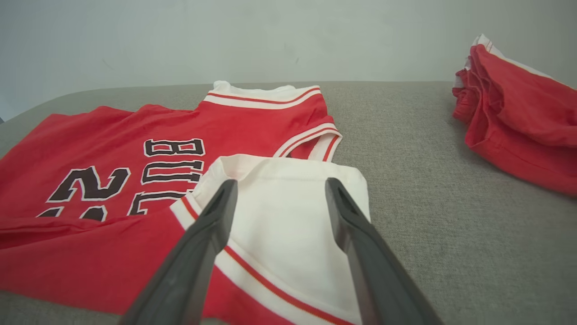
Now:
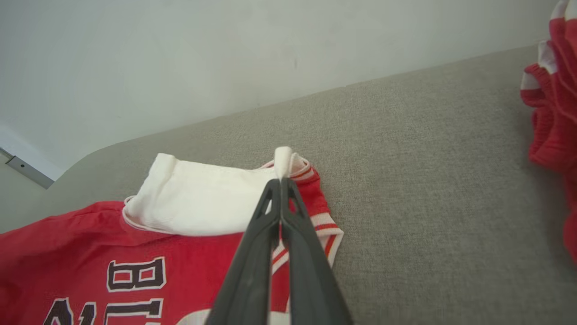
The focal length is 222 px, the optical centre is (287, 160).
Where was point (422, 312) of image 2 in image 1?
[388, 171]
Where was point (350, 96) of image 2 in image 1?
[344, 82]
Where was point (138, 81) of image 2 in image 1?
[152, 42]
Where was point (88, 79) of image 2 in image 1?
[100, 27]
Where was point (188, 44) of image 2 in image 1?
[212, 22]
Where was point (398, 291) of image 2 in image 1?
[375, 162]
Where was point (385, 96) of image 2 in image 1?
[369, 85]
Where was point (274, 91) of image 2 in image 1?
[275, 81]
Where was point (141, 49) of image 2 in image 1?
[167, 15]
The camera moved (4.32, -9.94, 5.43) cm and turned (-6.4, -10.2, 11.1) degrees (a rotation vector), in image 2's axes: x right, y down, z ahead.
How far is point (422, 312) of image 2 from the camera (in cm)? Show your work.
In image 1: (388, 171)
Lens distortion: small
Corrected for the turn = (388, 171) rotated by (6.4, 10.2, -11.1) degrees = (439, 120)
Disparity in y = 120 - 312 = -192 px
Pixels from centre = 120 - 160 = -40 px
Depth = (focal length * move down - pixels from centre * move ahead) / disparity = (222 * (-9.94) - (-40) * 5.43) / (-192) = (-2206.68 - (-217.2)) / (-192) = -1989.48 / (-192) = 10.4 cm
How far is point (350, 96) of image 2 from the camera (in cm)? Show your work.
In image 1: (344, 82)
Lens distortion: small
Corrected for the turn = (344, 82) rotated by (6.4, 10.2, -11.1) degrees = (372, 32)
Disparity in y = 32 - 96 = -64 px
Pixels from centre = 32 - 160 = -128 px
Depth = (focal length * move down - pixels from centre * move ahead) / disparity = (222 * (-9.94) - (-128) * 5.43) / (-64) = (-2206.68 - (-695.04)) / (-64) = -1511.64 / (-64) = 23.6 cm
